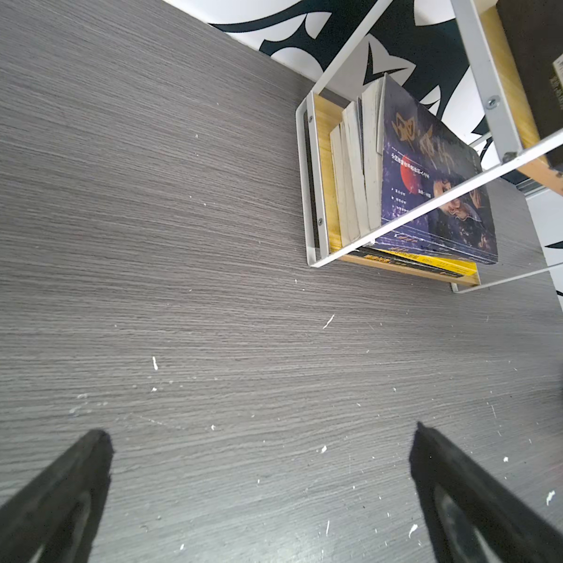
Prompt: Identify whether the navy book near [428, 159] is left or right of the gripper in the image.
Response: Right

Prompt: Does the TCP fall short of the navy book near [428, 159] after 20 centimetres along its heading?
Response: Yes

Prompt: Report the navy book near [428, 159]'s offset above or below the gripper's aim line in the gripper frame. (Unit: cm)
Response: Up by 3.5 centimetres

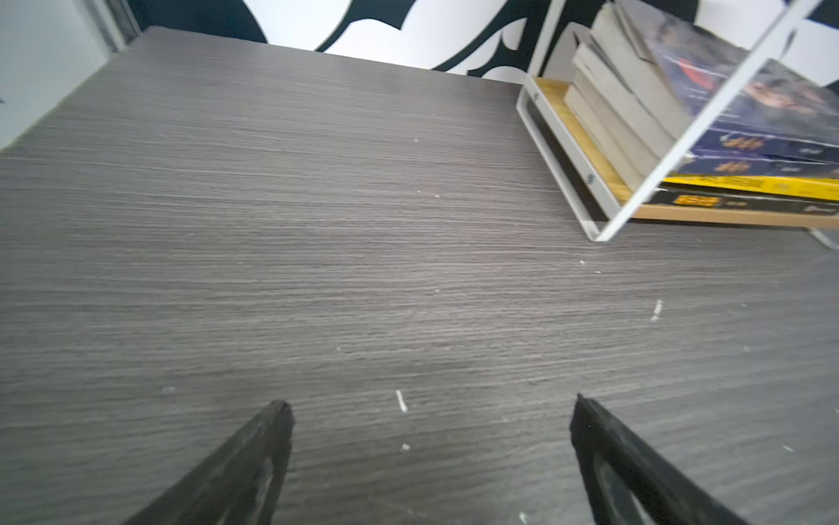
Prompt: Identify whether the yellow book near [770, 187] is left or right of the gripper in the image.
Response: Right

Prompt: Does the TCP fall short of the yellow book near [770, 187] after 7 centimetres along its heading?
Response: Yes

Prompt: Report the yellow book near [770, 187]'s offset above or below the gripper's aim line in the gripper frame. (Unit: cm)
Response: Up by 3.0 centimetres

